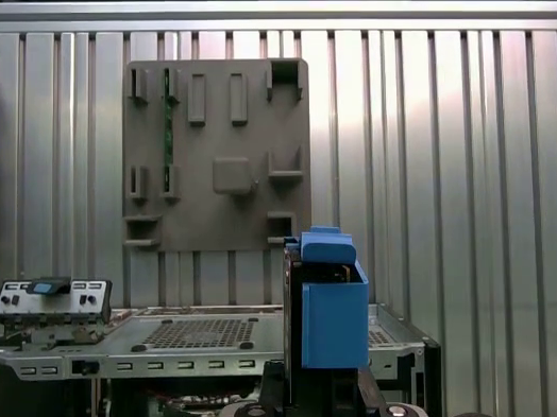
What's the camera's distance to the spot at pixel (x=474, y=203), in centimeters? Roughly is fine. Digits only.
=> 48
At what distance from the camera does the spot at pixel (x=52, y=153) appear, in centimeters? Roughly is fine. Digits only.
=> 48
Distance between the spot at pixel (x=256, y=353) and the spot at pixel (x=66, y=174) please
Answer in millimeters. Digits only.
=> 320
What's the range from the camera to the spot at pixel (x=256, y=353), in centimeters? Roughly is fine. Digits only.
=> 31
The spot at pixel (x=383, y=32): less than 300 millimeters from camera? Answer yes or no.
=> No
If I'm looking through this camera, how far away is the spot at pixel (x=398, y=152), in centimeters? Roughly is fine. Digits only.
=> 48
